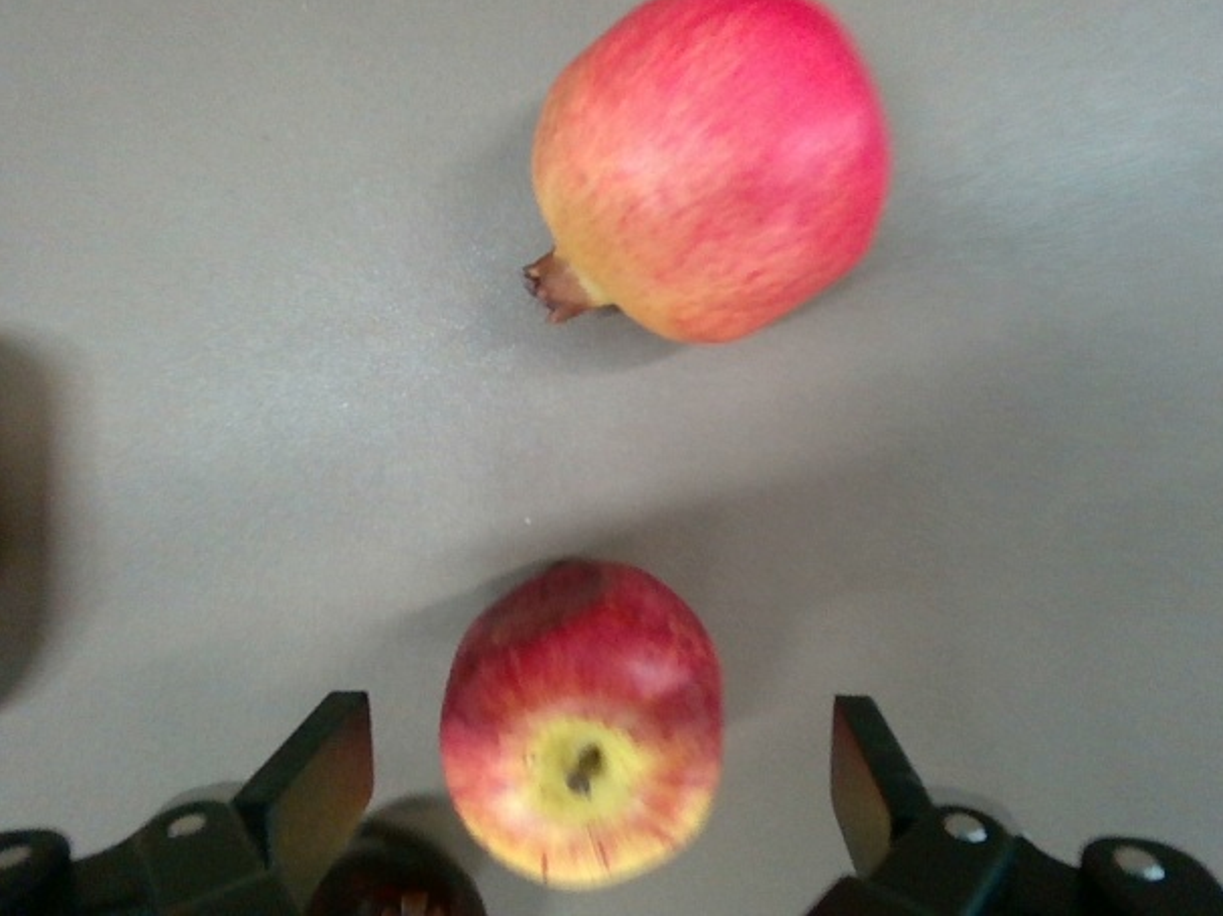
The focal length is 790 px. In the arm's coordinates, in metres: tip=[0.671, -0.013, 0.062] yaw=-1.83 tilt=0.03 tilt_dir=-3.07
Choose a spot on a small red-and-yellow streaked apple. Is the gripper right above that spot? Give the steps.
Small red-and-yellow streaked apple: pixel (586, 723)
Spot straight below the gripper: (602, 727)
Offset right in the image ≈ -0.003 m
Offset up in the image ≈ 0.001 m
Image right, in the arm's axes = (cos(yaw), sin(yaw)) = (cos(-1.83), sin(-1.83)) = (-0.256, -0.967)
Image up, in the arm's axes = (-sin(yaw), cos(yaw)) = (0.967, -0.256)
Move = offset right * image right + offset up * image up = -0.003 * (-0.256, -0.967) + 0.001 * (0.967, -0.256) = (0.002, 0.003) m
Goal = tip + move = (0.671, -0.013) + (0.002, 0.003) = (0.673, -0.010) m
Distance to move = sqrt(0.002^2 + 0.003^2) = 0.004 m
Lined up (within 0.02 m)? 0.004 < 0.02, so yes
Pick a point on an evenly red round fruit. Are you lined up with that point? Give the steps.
Evenly red round fruit: pixel (709, 156)
Spot straight below the gripper: (602, 727)
Offset right in the image ≈ 0.024 m
Offset up in the image ≈ 0.115 m
Image right, in the arm's axes = (cos(yaw), sin(yaw)) = (cos(-1.83), sin(-1.83)) = (-0.256, -0.967)
Image up, in the arm's axes = (-sin(yaw), cos(yaw)) = (0.967, -0.256)
Move = offset right * image right + offset up * image up = 0.024 * (-0.256, -0.967) + 0.115 * (0.967, -0.256) = (0.105, -0.053) m
Goal = tip + move = (0.671, -0.013) + (0.105, -0.053) = (0.776, -0.066) m
Distance to move = sqrt(0.105^2 + (-0.053)^2) = 0.118 m
Lined up (within 0.02 m)? 0.118 >= 0.02, so no
